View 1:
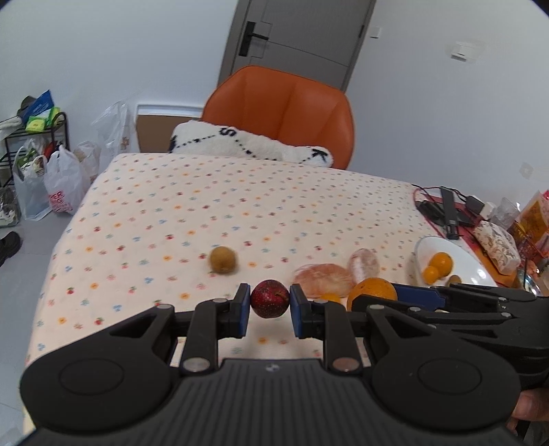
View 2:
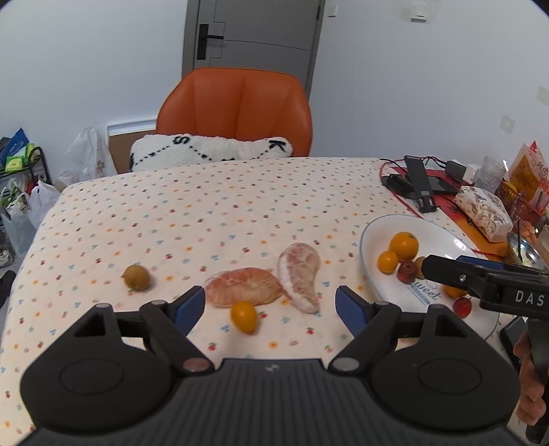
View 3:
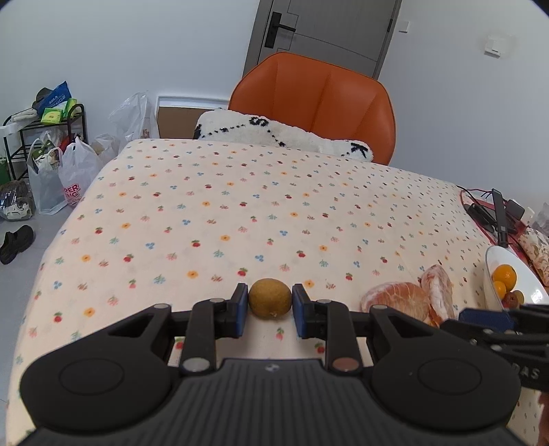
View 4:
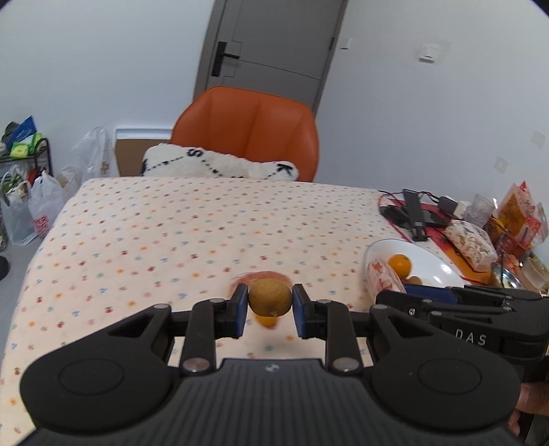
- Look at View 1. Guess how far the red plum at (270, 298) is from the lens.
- The depth is 140 millimetres.
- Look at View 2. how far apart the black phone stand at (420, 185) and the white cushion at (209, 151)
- Around 538 millimetres.
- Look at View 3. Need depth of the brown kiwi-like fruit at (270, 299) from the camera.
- 146 millimetres.
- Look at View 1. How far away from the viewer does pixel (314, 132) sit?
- Roughly 758 millimetres from the viewpoint.
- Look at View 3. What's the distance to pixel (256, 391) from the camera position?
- I'd estimate 50 millimetres.
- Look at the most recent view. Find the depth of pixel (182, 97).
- I'd say 1380 millimetres.
